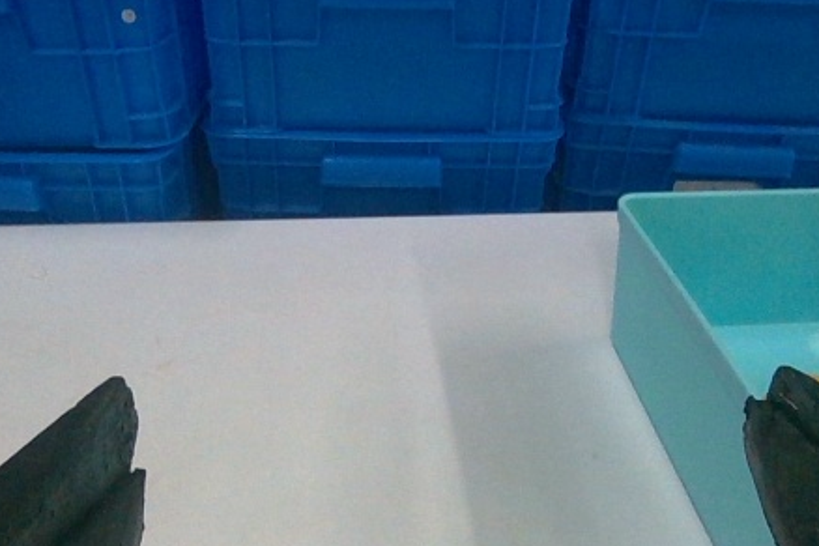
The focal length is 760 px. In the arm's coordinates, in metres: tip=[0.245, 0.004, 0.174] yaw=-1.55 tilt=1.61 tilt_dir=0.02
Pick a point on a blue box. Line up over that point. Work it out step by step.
Blue box: pixel (670, 311)
Where the gripper would land: below the image
Gap right in the image ≈ 0.138 m
Gap up in the image ≈ 0.242 m
Image right, in the arm's axes = (cos(yaw), sin(yaw)) = (cos(-1.55), sin(-1.55)) = (0.021, -1.000)
Image up, in the arm's axes = (-sin(yaw), cos(yaw)) = (1.000, 0.021)
Move = gap right × image right + gap up × image up = 0.138 × (0.021, -1.000) + 0.242 × (1.000, 0.021) = (0.245, -0.133) m
Target = tip + move = (0.245, 0.004) + (0.245, -0.133) = (0.490, -0.129) m
Length of the move = √(0.245² + (-0.133)²) = 0.279 m
Lined up before moving (within 0.02 m)? 0.279 ≥ 0.02, so no
